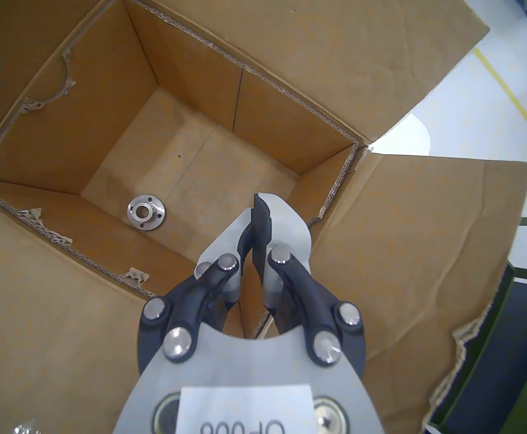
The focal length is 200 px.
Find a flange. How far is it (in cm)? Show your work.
Position in the image: (147, 213)
Edge pixels: (127, 213), (166, 213)
Span in pixels = 166 − 127 = 39 px
True span ≈ 5.7 cm
Distance from the camera = focal length × true span ÷ span in pixels = 200 × 5.7 ÷ 39 = 29.2 cm
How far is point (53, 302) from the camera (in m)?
0.145
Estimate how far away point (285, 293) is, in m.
0.084
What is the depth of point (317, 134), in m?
0.226
